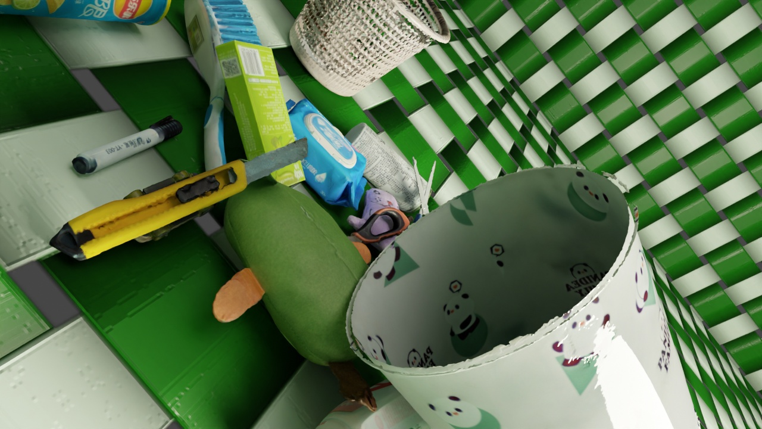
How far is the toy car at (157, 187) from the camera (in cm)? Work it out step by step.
Endpoints: (134, 238), (210, 207)
Physical span ≈ 7.0 cm
Apparent span = √((210 - 134)² + (238 - 207)²) = 82 px
Focal length ≈ 550 px
Distance from the camera = focal length × physical span / apparent span = 550 × 7.0 / 82 = 47.0 cm
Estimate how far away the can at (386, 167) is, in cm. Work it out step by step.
Endpoints: (345, 134), (420, 199)
Physical span ≈ 14.5 cm
Apparent span = √((420 - 345)² + (199 - 134)²) = 99 px
Distance from the camera = focal length × physical span / apparent span = 550 × 14.5 / 99 = 80.6 cm
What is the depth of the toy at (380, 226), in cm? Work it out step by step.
Endpoints: (384, 190), (355, 230)
Physical span ≈ 6.4 cm
Apparent span = √((384 - 355)² + (230 - 190)²) = 49 px
Distance from the camera = focal length × physical span / apparent span = 550 × 6.4 / 49 = 71.8 cm
